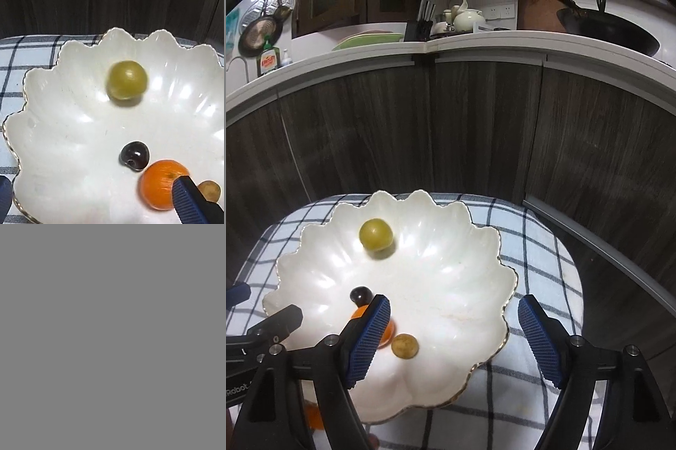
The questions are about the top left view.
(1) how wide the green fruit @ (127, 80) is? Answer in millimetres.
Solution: 46 millimetres
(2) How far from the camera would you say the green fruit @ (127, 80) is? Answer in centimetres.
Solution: 24.4 centimetres
